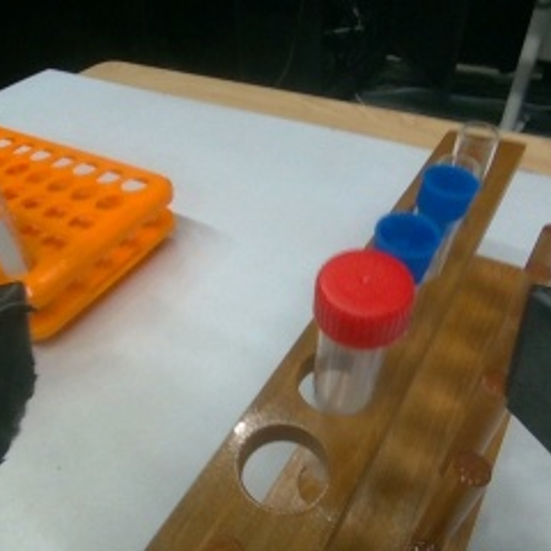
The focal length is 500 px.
If the wooden rack located at (x=327, y=501) were picked up and set down at the orange perforated rack located at (x=88, y=200), it would have traveled across the image to the left.
For the orange perforated rack located at (x=88, y=200) to get to the red cap located at (x=366, y=283), it must be dragged across the image to the right.
The answer for where the red cap located at (x=366, y=283) is vertically in the image relative to the orange perforated rack located at (x=88, y=200) is down.
direction to move the orange perforated rack located at (x=88, y=200) to reach the blue cap located at (x=405, y=235), left or right: right
toward the blue cap located at (x=405, y=235), the camera-relative depth direction for the orange perforated rack located at (x=88, y=200): closer
